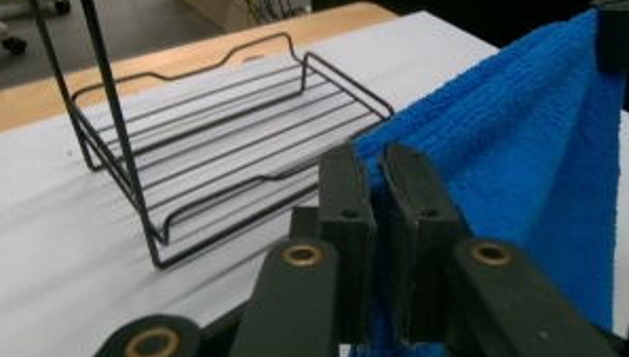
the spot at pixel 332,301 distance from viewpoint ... 2.4 in
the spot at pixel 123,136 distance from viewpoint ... 8.2 in
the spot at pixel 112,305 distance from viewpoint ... 10.2 in
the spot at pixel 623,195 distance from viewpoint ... 14.4 in
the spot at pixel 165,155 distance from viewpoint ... 14.0 in
